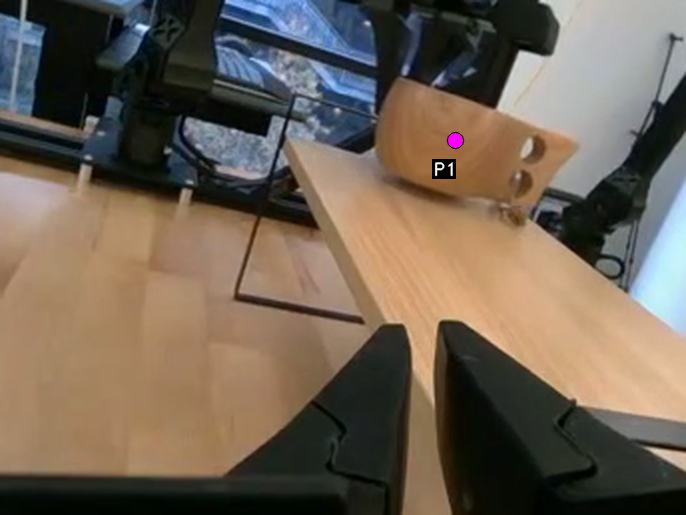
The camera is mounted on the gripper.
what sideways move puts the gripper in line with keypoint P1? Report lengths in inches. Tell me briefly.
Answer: It's 2.2 inches to the right.
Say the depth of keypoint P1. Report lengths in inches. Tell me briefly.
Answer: Looks like 18.0 inches.
